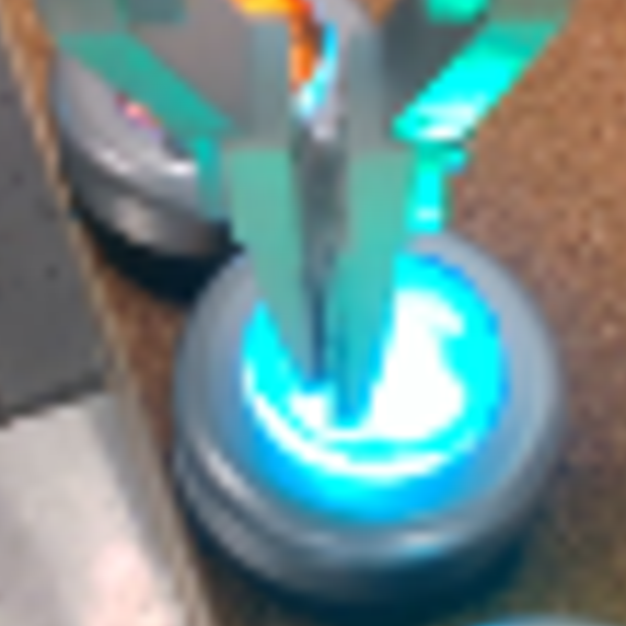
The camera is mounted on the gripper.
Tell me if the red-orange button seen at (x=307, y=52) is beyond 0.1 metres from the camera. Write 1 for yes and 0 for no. 1
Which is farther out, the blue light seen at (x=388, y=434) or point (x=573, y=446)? point (x=573, y=446)
